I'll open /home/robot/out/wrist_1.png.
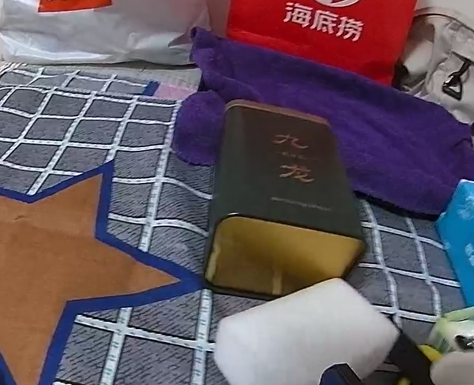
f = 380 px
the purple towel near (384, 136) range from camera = 40 cm.
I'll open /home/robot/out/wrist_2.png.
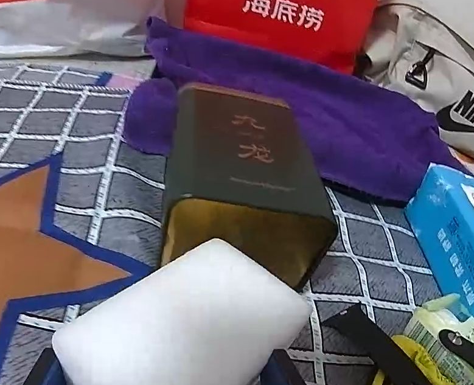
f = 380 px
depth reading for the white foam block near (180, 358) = 9 cm.
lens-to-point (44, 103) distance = 29 cm.
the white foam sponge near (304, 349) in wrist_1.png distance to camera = 15 cm.
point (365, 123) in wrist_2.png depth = 42 cm.
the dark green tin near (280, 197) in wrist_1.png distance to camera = 19 cm.
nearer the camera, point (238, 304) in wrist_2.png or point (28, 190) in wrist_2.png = Point (238, 304) in wrist_2.png.
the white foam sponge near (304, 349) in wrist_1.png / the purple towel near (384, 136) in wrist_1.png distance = 32 cm.
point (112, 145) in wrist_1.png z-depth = 29 cm.
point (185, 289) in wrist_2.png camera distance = 11 cm.
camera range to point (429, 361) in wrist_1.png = 17 cm.
